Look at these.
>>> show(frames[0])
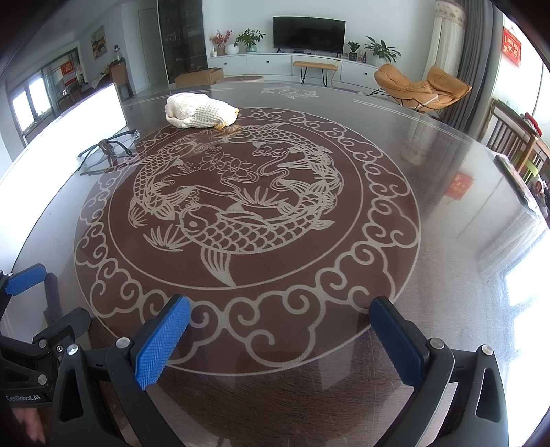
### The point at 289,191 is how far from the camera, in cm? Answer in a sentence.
The camera's distance to the point at 289,191 comes out to 16.8 centimeters.

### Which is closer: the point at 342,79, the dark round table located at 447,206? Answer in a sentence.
Comparing the point at 342,79 with the dark round table located at 447,206, the nearer to the camera is the dark round table located at 447,206.

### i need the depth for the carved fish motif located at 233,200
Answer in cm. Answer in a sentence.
The distance from the camera to the carved fish motif located at 233,200 is 16.2 centimeters.

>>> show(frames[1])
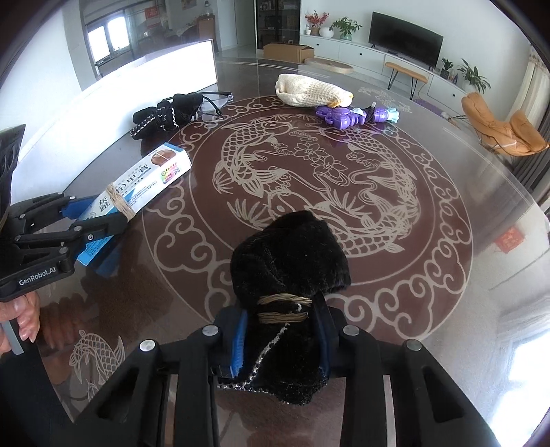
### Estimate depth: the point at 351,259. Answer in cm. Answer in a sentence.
The camera's distance to the point at 351,259 comes out to 14.2 centimeters.

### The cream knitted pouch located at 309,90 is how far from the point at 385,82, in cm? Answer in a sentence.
Measured in 3D, the distance from the point at 385,82 to the cream knitted pouch located at 309,90 is 257.0 centimeters.

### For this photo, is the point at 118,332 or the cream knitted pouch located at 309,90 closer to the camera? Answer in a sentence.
Between the cream knitted pouch located at 309,90 and the point at 118,332, the nearer to the camera turns out to be the point at 118,332.

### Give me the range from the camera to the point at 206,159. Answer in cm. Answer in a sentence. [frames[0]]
The depth of the point at 206,159 is 19.8 centimeters.

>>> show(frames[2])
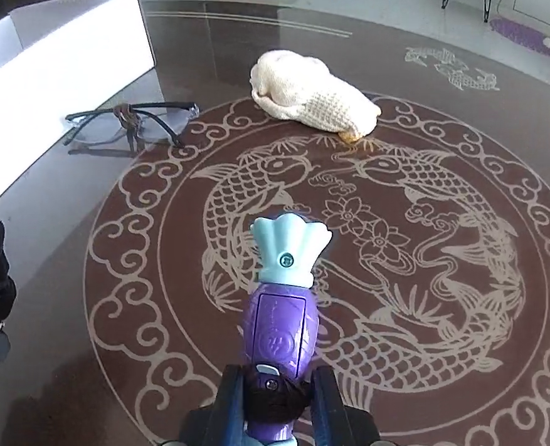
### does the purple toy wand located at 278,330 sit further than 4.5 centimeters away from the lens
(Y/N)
Y

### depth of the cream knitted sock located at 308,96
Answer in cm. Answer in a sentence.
Looking through the camera, the cream knitted sock located at 308,96 is about 28.5 centimeters away.

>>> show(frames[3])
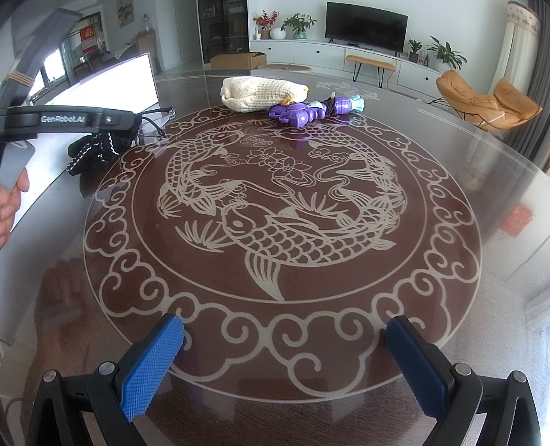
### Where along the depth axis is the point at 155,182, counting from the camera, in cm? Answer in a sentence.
The photo places the point at 155,182 at a depth of 19.1 centimeters.

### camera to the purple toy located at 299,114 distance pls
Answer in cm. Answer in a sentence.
The camera sees the purple toy located at 299,114 at a depth of 22.3 centimeters.

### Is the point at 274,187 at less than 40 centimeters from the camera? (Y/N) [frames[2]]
Y

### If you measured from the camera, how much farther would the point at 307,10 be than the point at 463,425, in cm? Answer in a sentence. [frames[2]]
Compared with the point at 463,425, the point at 307,10 is farther from the lens by 34.8 centimeters.

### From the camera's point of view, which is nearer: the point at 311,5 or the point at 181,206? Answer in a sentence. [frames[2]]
Measured from the camera, the closer of the point at 311,5 and the point at 181,206 is the point at 181,206.

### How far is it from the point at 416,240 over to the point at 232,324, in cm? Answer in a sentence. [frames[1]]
The distance of the point at 416,240 from the point at 232,324 is about 15.4 centimeters.

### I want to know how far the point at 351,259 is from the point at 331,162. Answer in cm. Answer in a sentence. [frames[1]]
The real-world distance between the point at 351,259 and the point at 331,162 is approximately 10.2 centimeters.

